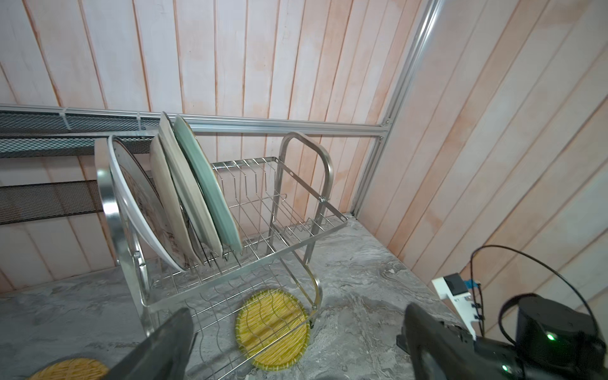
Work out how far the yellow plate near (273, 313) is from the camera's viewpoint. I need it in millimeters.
546 mm.
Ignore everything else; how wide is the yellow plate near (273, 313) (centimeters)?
17 cm.
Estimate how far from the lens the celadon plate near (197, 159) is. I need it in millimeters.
224 mm.
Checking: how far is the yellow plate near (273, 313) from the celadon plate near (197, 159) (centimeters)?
45 cm.
